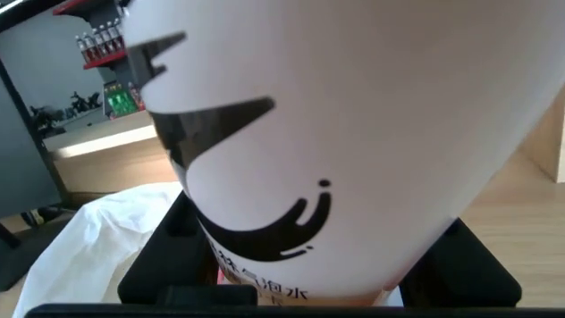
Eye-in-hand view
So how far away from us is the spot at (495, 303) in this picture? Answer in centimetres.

Around 6.4 cm.

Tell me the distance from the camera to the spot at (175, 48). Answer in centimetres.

Somewhere near 4.6 cm.

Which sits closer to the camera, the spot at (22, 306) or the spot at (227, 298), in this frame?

The closer one is the spot at (227, 298).

